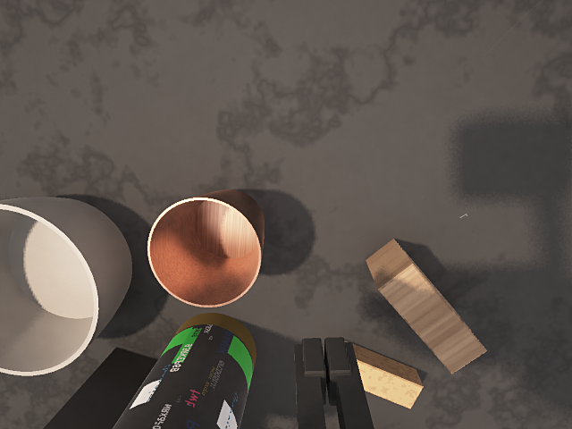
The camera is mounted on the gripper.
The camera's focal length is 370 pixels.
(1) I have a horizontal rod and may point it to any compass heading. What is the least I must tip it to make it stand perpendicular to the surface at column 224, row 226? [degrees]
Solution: 90
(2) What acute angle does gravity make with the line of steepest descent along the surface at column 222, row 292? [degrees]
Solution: 5
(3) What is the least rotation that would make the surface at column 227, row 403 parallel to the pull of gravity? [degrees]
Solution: 0
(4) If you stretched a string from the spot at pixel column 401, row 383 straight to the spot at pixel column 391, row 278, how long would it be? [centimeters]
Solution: 8.2
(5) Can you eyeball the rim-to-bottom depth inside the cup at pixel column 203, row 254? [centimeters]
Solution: 5.2
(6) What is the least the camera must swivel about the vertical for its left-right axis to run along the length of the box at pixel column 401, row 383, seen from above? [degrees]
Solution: 22
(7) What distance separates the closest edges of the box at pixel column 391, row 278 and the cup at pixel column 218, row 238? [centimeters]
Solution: 5.9
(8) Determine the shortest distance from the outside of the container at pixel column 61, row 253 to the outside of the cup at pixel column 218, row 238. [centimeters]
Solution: 3.6
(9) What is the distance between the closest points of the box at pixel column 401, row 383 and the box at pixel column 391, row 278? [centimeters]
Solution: 2.7
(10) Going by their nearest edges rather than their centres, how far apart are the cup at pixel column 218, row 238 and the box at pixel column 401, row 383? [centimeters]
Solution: 7.9
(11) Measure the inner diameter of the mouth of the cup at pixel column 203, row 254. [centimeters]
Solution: 5.0
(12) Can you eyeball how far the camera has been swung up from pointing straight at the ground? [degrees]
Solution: 13
